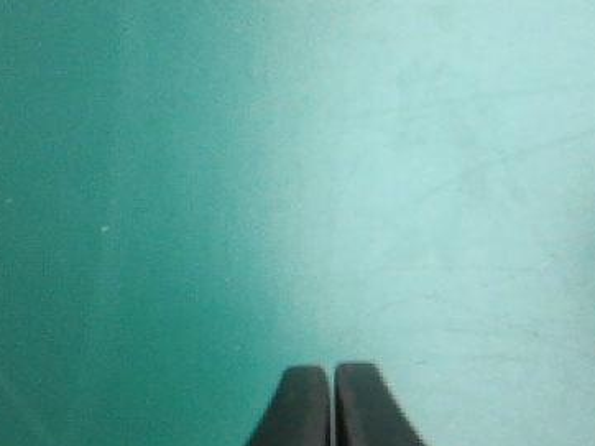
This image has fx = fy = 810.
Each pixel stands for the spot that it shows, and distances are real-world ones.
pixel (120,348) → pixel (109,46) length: 9.3 cm
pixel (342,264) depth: 25.5 cm
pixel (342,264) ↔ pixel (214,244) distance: 4.1 cm
